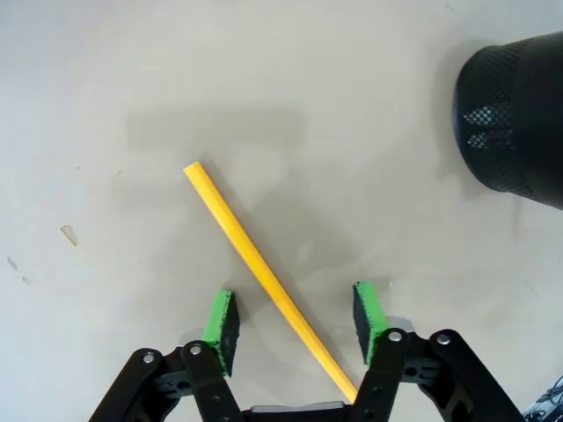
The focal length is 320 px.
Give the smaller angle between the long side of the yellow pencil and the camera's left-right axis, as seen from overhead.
59°.

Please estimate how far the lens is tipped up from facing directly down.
15°.

